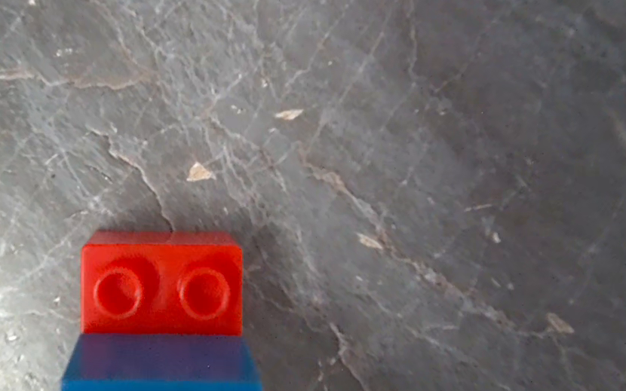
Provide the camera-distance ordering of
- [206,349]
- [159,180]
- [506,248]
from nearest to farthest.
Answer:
[206,349] → [159,180] → [506,248]

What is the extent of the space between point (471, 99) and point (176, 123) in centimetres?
6.9

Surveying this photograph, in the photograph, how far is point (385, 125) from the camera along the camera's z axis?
0.13 metres

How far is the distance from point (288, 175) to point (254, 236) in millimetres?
15

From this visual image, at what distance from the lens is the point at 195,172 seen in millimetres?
115

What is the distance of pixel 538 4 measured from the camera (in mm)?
137

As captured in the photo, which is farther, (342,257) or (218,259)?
(342,257)

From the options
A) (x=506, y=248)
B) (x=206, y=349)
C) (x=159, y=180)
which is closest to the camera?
(x=206, y=349)

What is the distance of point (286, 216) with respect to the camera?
12.2 cm

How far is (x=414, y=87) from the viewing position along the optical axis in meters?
0.13

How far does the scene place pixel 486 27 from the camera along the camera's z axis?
0.440 feet

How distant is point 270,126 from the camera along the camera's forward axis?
12.0 centimetres

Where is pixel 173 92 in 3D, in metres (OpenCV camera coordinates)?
(-0.032, -0.022, 0.113)

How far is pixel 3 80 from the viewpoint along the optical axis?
0.331 ft

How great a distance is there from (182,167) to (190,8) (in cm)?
3.4

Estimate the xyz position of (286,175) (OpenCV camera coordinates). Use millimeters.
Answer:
(-7, -5, 122)

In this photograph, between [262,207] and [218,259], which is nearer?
[218,259]

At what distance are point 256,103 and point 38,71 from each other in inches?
2.02

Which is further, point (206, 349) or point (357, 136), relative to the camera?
point (357, 136)

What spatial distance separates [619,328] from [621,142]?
0.04m

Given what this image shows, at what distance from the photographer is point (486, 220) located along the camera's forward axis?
136 mm

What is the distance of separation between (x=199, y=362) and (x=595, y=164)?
0.10m

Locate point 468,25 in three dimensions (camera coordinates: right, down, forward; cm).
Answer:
(3.3, -3.7, 13.3)
